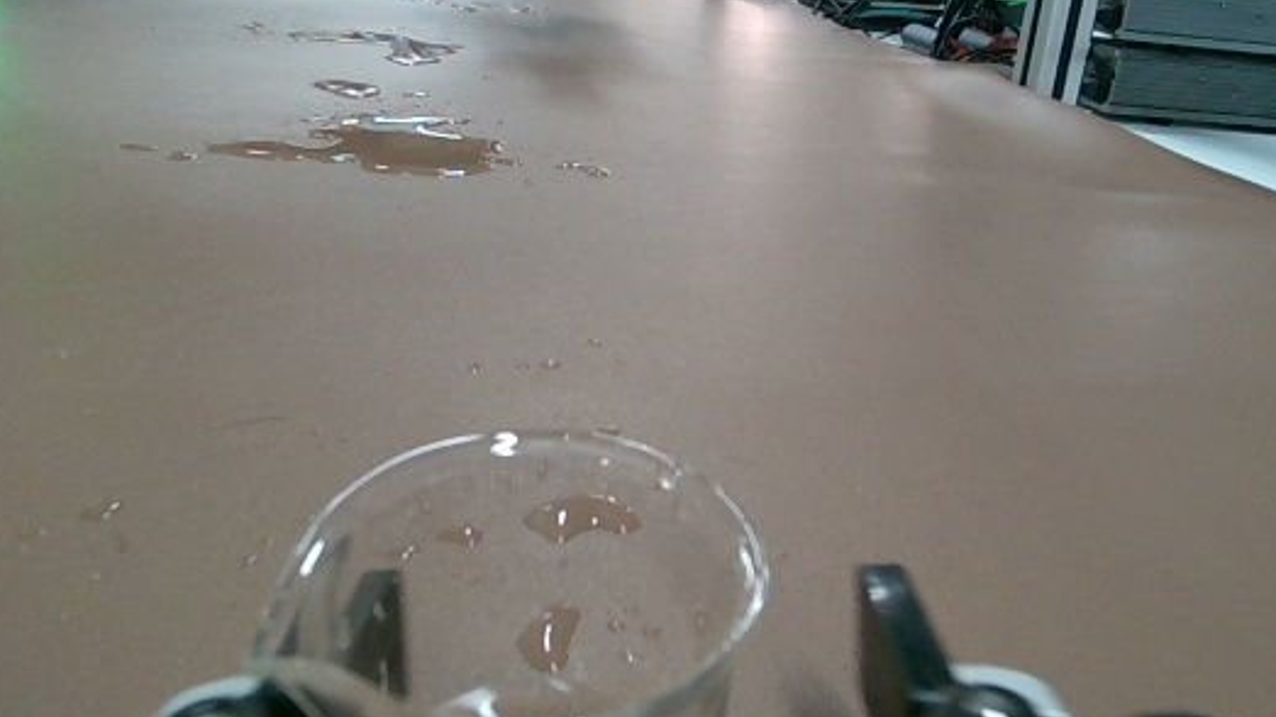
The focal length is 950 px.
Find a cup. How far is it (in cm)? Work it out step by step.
Position in the image: (503, 630)
Edge pixels: (262, 629), (750, 629)
Apparent span = 750 - 262 = 488 px
Physical span ≈ 8.9 cm
Depth = focal length × physical span / apparent span = 950 × 8.9 / 488 = 17.3 cm
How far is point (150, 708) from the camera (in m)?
0.153
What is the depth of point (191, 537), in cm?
19.3
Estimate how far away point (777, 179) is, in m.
0.494
